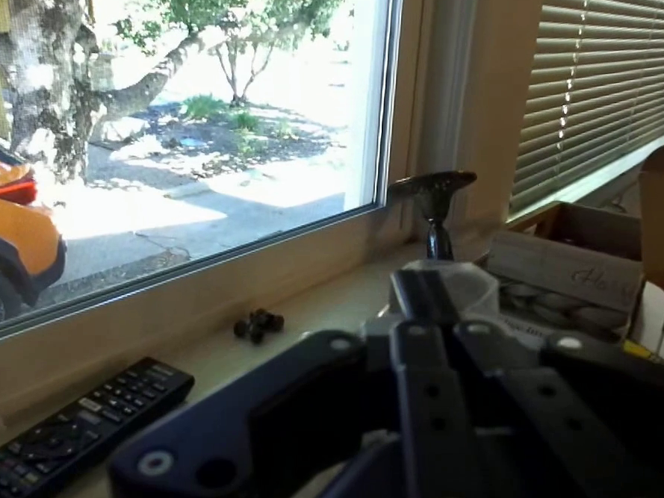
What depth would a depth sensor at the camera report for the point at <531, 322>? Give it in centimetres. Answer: 53.1 cm
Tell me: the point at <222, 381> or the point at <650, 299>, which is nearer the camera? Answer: the point at <650, 299>
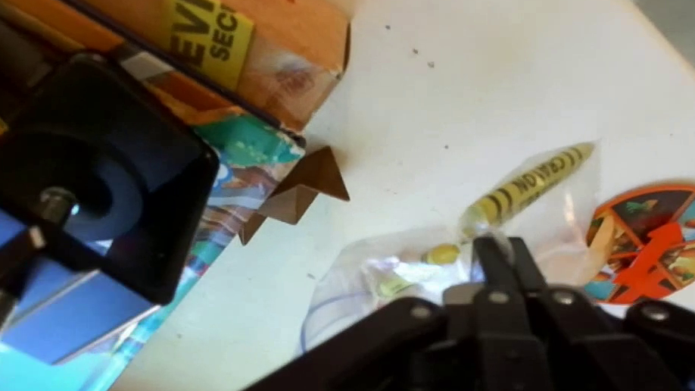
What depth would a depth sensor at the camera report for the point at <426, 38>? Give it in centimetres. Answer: 23.7 cm
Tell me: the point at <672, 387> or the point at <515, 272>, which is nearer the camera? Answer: the point at <672, 387>
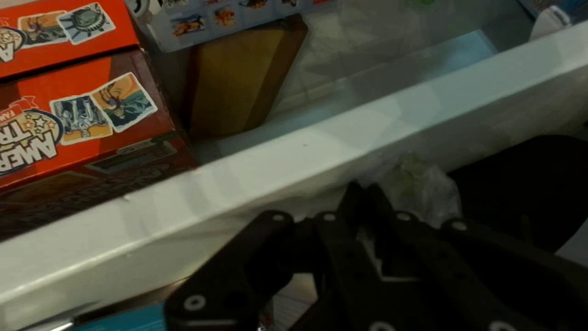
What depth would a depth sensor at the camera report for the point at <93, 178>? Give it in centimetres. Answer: 32.6 cm
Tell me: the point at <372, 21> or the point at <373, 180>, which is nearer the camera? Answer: the point at <373, 180>
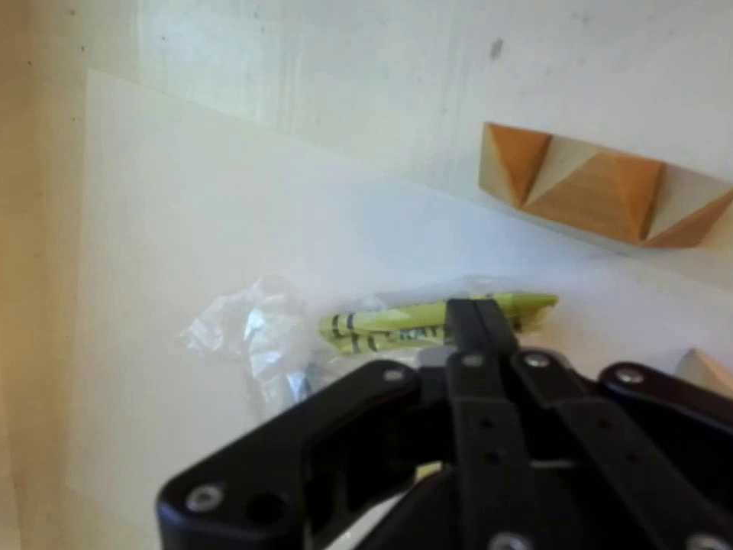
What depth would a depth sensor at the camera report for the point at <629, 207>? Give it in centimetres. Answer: 14.5 cm
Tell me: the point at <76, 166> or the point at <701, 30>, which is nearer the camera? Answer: the point at <701, 30>
